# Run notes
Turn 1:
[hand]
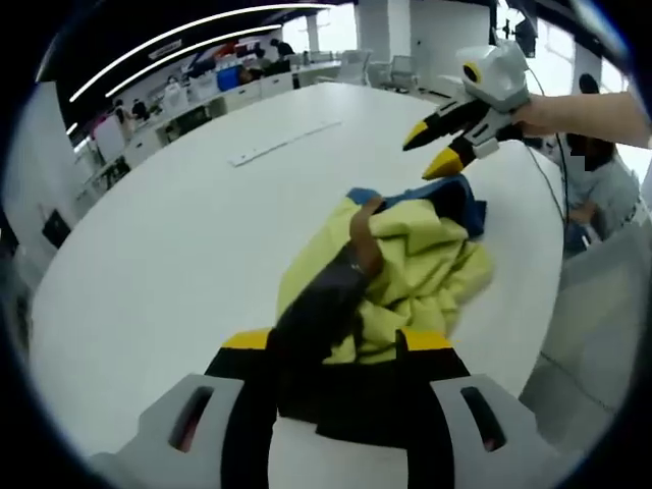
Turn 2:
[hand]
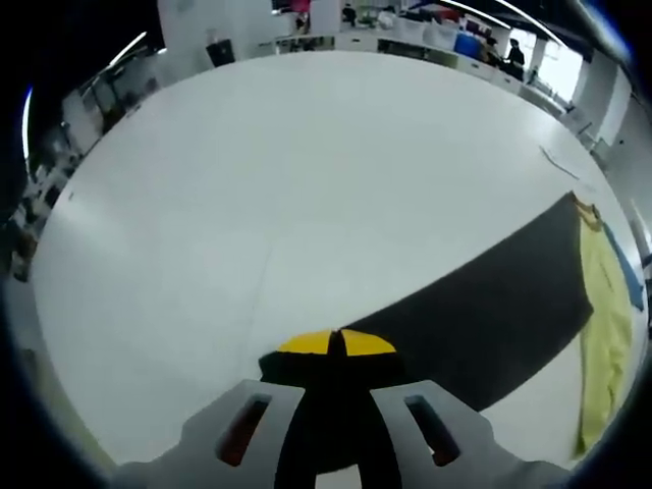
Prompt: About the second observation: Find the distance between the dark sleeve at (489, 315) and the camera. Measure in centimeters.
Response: Roughly 11.6 centimetres.

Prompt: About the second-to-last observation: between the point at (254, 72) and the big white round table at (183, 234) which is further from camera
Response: The more distant is the point at (254, 72).

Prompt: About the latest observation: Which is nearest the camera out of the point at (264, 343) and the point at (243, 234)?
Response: I'd say the point at (264, 343).

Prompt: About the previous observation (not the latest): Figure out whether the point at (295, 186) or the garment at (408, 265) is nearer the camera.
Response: That would be the garment at (408, 265).

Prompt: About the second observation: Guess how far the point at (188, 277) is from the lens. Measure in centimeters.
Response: The camera is 13.7 centimetres from the point at (188, 277).

